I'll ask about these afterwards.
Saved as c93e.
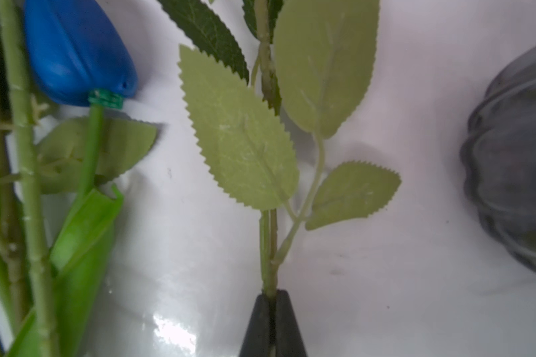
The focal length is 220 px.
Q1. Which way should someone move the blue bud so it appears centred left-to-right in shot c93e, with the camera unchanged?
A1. right

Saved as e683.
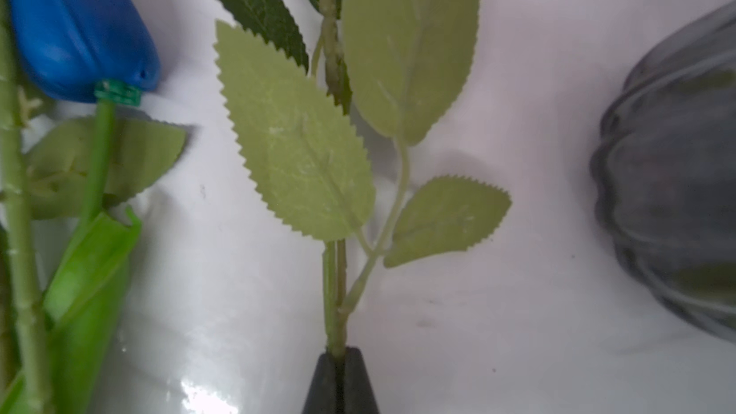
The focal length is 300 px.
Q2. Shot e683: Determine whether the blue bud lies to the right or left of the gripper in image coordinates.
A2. left

